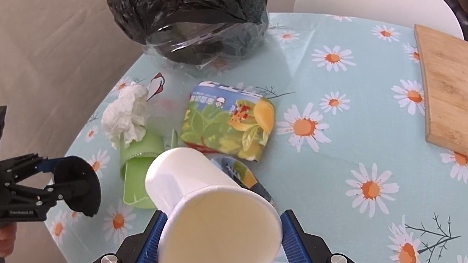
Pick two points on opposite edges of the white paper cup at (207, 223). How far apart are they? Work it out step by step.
Physical span ≈ 5.2 cm
Edges: (162, 230), (277, 213)
Span in pixels = √((277 - 162)² + (230 - 213)²) = 116 px
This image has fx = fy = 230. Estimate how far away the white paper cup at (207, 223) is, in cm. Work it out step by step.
Depth = focal length × physical span / span in pixels = 230 × 5.2 / 116 = 10.3 cm
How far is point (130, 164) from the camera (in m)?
0.28
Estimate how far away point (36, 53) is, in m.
0.45
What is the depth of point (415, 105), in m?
0.21
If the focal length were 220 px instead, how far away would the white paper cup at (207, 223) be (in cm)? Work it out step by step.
Depth = focal length × physical span / span in pixels = 220 × 5.2 / 116 = 9.9 cm
